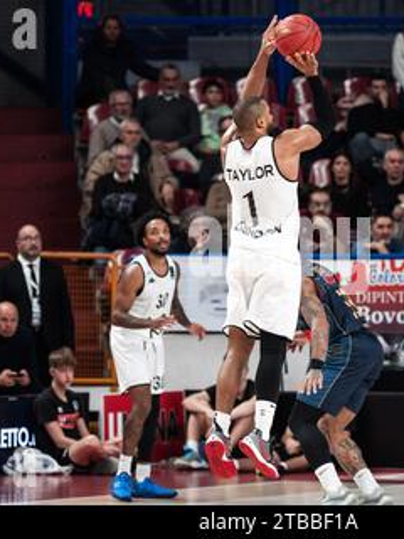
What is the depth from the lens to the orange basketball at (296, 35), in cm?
1262.5
